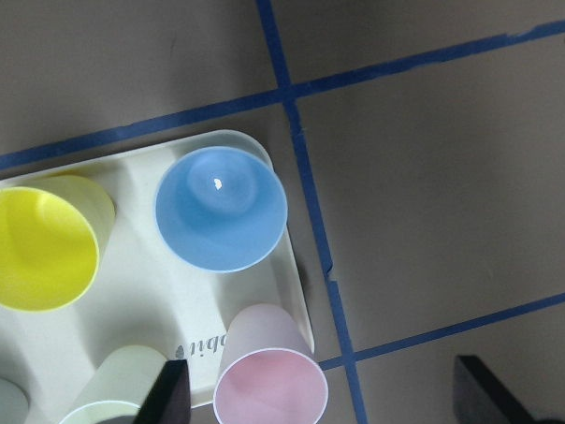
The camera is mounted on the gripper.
Q: Does the spot at (543, 401) or the spot at (18, 266) sit farther from the camera?
A: The spot at (543, 401).
Q: Which of the spot at (496, 164) and the spot at (43, 241) is at the front, depth-wise?
A: The spot at (43, 241).
Q: The spot at (18, 266) to the spot at (476, 335), how far?
A: Around 14.8 inches.
Q: What is the Euclidean distance between the spot at (43, 241) and the spot at (295, 80)?
A: Around 8.4 inches.
Q: Range to the spot at (476, 335)?
A: Around 15.8 inches.
Q: what depth is the spot at (295, 80) at
A: Around 12.6 inches.
Q: Is the separation between the spot at (94, 293) and the camera under 19 inches? Answer yes or no.
A: Yes.
